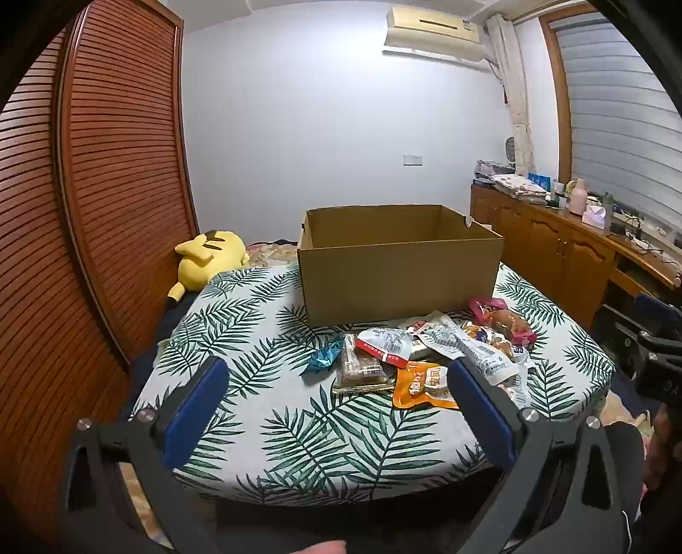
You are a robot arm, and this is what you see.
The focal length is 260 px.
Find an orange packet and give the pixel.
Answer:
(420, 384)
How far does the camera sit from point (414, 154) (centimetres)?
Answer:
Looking through the camera, point (414, 154) is about 193.0 centimetres away.
Report the depth value at the blue wrapper near (324, 356). Measure in centimetres.
Answer:
The blue wrapper near (324, 356) appears at a camera distance of 29.1 centimetres.
Point to an open cardboard box.
Answer:
(397, 273)
Please determine whether point (415, 149) is closer to the camera than point (181, 110).
Answer:
No.
Do you see a pink packet anywhere?
Answer:
Yes.
